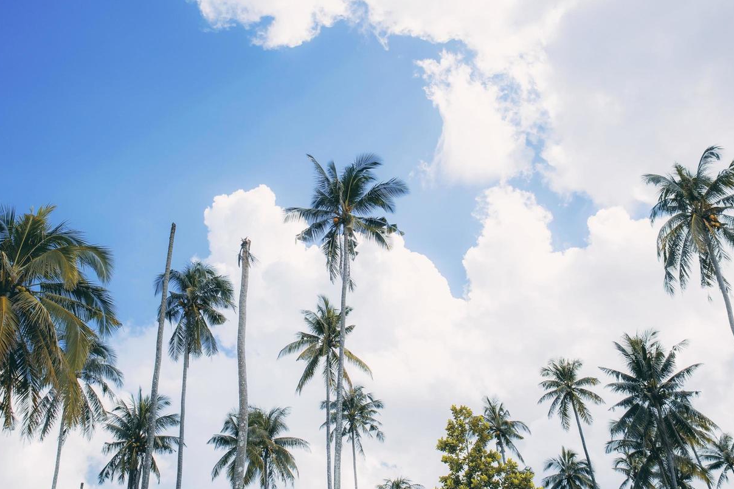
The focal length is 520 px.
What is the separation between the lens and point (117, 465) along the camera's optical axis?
29.9 metres

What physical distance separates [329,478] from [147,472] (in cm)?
1380

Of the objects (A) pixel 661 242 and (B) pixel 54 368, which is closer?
(B) pixel 54 368

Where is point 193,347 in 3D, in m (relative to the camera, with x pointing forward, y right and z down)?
(27.73, -9.45, 5.60)

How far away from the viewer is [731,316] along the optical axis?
22365mm

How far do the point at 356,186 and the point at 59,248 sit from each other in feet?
42.5

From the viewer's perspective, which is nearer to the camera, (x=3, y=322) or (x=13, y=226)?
(x=3, y=322)

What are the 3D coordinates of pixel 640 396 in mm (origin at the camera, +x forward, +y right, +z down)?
(30398, 15794, 8817)

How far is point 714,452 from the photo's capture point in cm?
4250

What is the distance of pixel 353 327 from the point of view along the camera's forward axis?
1340 inches

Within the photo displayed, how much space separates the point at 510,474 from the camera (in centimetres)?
1754

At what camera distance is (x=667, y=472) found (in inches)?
1346

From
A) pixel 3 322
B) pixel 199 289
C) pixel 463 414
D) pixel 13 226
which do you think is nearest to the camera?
pixel 3 322

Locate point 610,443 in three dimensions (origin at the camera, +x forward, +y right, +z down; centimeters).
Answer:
(3665, 1704, 1393)

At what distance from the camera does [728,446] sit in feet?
140

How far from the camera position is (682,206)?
23.6 meters

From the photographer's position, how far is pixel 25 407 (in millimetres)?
15513

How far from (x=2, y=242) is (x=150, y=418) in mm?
7935

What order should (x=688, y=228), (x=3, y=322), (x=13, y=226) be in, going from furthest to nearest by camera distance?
1. (x=688, y=228)
2. (x=13, y=226)
3. (x=3, y=322)

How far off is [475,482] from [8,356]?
49.2ft

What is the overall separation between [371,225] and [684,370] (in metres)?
20.3

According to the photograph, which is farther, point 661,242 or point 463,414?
point 661,242

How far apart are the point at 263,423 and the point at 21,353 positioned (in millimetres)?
24321
